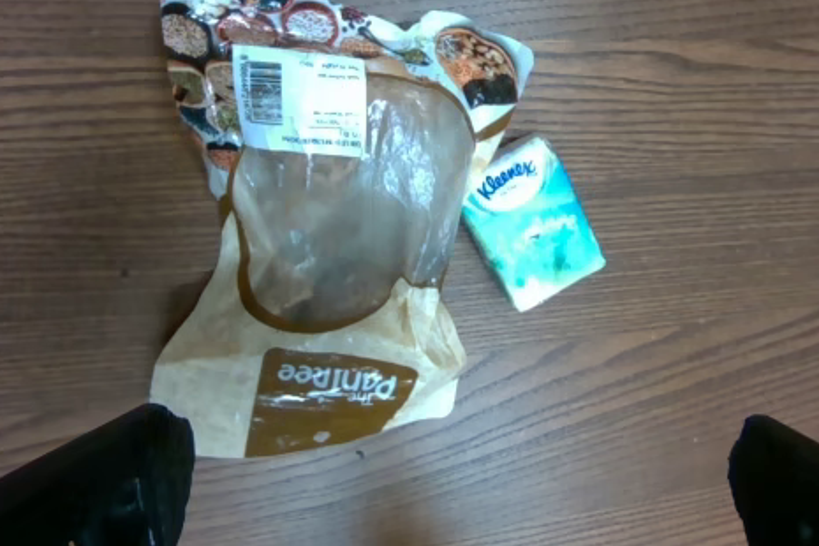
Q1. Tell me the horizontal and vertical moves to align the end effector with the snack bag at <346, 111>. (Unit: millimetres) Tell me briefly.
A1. Just 43mm left and 19mm up.

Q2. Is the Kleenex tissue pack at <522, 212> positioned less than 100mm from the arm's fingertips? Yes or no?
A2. No.

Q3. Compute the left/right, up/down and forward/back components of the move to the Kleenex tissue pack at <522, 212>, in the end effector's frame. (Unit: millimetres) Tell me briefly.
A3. It's 31mm right, 37mm down and 180mm forward.

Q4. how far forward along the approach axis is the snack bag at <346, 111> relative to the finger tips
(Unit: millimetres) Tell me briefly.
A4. The snack bag at <346, 111>: 149mm.

